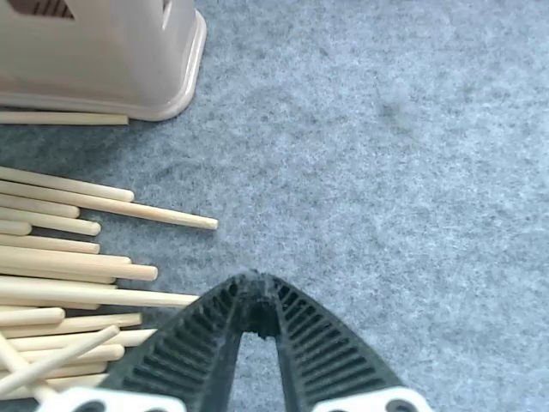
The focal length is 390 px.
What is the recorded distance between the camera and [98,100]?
18.0cm

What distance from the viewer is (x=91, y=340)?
0.443 feet

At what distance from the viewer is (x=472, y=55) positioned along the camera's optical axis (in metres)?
0.21

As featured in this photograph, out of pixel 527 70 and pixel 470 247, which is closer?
pixel 470 247

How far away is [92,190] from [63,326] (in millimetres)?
56

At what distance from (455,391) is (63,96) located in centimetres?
20.9

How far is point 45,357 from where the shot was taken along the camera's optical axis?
0.14 metres

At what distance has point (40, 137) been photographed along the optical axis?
18.1cm

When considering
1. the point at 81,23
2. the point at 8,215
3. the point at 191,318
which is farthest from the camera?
the point at 8,215

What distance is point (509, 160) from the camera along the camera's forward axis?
0.610ft

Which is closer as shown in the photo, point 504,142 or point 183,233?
point 183,233

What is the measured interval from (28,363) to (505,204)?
0.669 feet

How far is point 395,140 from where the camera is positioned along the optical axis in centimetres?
18.8

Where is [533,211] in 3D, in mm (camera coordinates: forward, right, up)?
(177, 114, -2)

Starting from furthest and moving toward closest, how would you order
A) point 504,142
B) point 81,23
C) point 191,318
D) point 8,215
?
point 504,142 > point 8,215 > point 81,23 > point 191,318

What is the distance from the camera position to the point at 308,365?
3.30 inches

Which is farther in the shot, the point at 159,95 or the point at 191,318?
the point at 159,95

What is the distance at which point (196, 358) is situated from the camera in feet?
0.28

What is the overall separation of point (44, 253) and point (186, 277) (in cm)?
5.7

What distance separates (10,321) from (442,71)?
0.739ft

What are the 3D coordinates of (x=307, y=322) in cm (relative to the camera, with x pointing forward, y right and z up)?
(9.9, 0.6, -3.0)

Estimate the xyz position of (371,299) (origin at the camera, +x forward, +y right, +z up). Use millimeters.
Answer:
(160, 36, -38)

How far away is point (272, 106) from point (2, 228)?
12.8 cm
